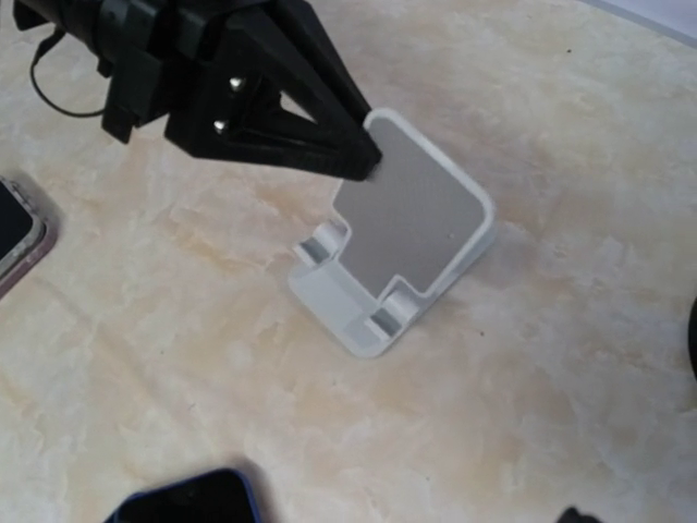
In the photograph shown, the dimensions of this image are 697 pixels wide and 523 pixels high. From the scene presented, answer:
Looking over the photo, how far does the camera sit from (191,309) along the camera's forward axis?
0.312m

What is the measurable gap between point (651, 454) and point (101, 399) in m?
0.295

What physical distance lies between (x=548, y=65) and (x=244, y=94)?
249 mm

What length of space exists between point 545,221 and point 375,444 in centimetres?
15.9

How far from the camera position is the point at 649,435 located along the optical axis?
0.254 meters

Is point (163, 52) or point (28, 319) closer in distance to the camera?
point (163, 52)

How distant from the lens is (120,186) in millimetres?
358

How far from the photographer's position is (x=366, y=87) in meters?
0.373

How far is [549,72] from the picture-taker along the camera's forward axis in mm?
364

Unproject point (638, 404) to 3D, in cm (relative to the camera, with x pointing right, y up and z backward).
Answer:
(15.2, -7.4, -26.2)

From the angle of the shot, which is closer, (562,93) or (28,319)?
(28,319)

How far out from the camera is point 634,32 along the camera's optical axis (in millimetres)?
376

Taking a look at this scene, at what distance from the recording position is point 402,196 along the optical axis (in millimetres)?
230

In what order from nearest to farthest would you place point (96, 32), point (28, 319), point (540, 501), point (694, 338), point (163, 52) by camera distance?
point (163, 52) < point (96, 32) < point (540, 501) < point (694, 338) < point (28, 319)

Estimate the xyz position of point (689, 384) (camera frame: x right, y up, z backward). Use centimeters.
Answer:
(18.4, -6.5, -26.2)

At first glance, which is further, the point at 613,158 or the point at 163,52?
the point at 613,158

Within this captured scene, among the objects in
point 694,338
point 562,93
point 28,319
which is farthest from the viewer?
point 562,93

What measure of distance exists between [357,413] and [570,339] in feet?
0.390

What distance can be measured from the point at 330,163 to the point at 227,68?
0.057 metres

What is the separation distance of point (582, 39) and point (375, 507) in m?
0.348

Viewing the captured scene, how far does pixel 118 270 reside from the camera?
0.329 metres

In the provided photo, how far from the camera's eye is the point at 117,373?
0.980ft

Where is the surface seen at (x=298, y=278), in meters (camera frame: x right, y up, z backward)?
(-0.024, -0.009, -0.304)
